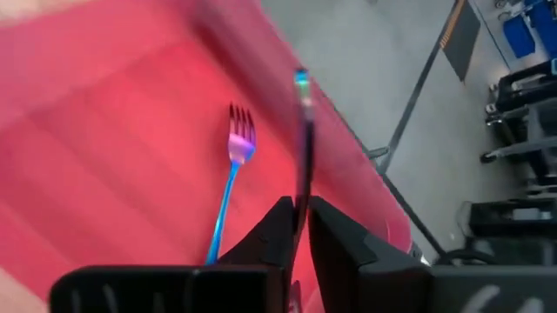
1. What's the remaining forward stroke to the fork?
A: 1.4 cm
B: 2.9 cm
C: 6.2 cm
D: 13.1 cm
D
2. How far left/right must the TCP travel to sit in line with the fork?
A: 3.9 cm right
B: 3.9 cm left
B
